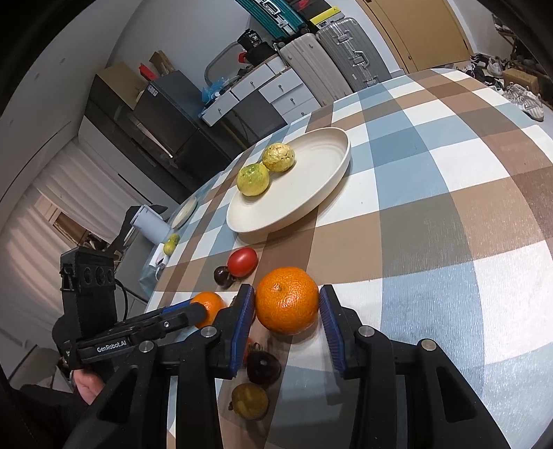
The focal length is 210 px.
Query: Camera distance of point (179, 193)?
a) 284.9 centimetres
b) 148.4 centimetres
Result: a) 284.9 centimetres
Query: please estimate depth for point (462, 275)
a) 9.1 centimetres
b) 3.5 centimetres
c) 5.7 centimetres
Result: a) 9.1 centimetres
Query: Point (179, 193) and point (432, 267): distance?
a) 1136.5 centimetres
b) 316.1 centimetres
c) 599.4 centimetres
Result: b) 316.1 centimetres
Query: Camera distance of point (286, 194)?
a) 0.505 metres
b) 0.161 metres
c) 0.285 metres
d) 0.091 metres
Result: c) 0.285 metres
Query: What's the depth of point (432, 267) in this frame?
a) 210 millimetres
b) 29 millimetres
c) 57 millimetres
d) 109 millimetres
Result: d) 109 millimetres
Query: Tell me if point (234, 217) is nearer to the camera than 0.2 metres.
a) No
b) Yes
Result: a) No
